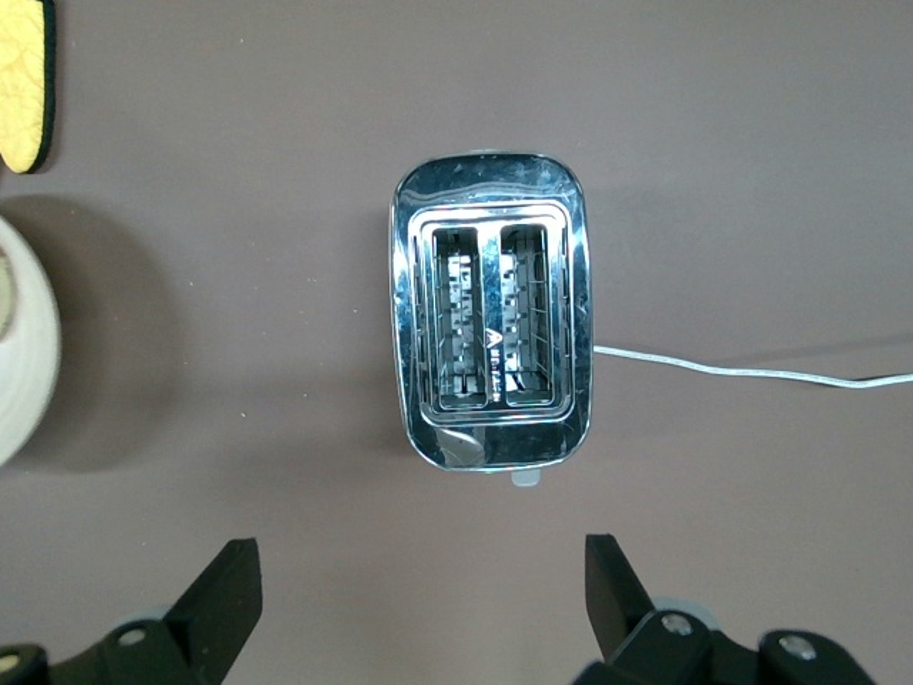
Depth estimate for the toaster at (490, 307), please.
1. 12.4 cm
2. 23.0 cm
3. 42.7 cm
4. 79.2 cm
3

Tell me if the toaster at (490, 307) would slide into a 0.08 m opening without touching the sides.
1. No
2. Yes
1

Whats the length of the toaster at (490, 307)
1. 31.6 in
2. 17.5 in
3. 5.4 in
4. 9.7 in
4

